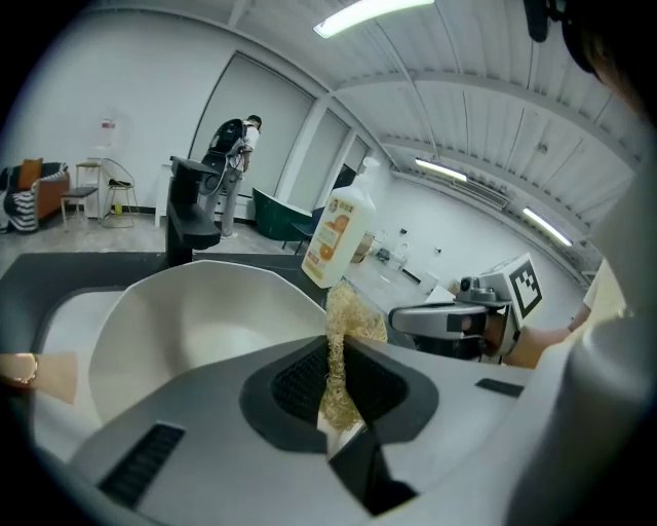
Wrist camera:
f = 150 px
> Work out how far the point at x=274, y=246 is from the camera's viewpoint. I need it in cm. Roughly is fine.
233 cm
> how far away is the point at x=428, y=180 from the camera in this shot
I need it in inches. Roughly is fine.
144 in
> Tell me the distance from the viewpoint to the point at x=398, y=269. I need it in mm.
3793 mm
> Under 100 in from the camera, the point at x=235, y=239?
yes
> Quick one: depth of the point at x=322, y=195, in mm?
3427 mm
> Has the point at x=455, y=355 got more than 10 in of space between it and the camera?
no
